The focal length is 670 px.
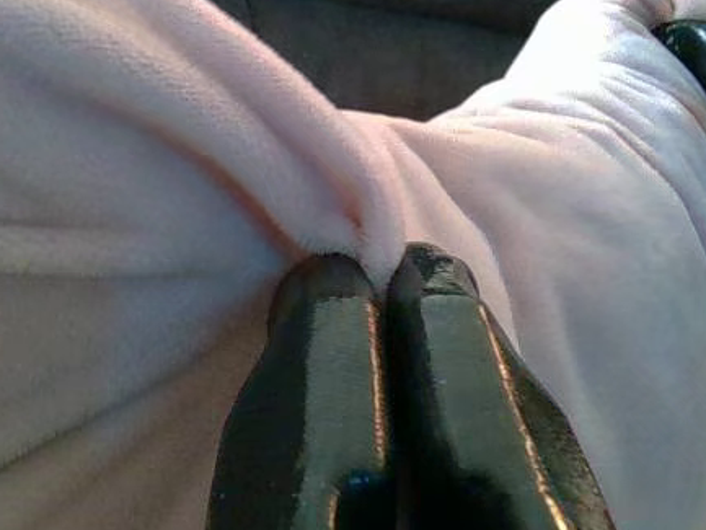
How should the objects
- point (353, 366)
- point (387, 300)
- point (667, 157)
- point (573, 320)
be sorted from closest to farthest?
point (353, 366), point (387, 300), point (573, 320), point (667, 157)

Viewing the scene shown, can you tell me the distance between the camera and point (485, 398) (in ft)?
0.209

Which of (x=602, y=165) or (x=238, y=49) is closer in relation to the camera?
(x=238, y=49)

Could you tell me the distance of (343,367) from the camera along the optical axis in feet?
0.216

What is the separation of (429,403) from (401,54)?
0.523m

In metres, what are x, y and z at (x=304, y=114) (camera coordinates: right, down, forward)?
(-0.006, -0.020, 0.086)

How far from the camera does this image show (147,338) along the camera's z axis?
0.305 ft

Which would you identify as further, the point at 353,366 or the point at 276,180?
the point at 276,180

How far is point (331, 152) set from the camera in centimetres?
8.8

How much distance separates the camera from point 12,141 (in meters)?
0.077

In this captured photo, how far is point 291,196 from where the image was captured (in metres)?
0.089

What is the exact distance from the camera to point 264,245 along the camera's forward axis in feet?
0.311

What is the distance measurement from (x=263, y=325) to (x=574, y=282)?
0.071 metres

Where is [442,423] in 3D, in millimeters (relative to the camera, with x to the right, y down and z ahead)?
(8, 14, 62)

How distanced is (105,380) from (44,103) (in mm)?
39

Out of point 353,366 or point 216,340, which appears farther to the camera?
point 216,340

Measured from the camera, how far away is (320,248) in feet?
0.302

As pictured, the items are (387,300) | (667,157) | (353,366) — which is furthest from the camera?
(667,157)

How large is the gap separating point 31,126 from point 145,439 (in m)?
0.047

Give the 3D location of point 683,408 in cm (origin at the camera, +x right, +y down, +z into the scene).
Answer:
(7.0, 3.0, 14.5)

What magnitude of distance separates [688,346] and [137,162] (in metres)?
0.129

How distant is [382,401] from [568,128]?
0.442 ft

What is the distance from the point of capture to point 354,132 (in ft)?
0.293
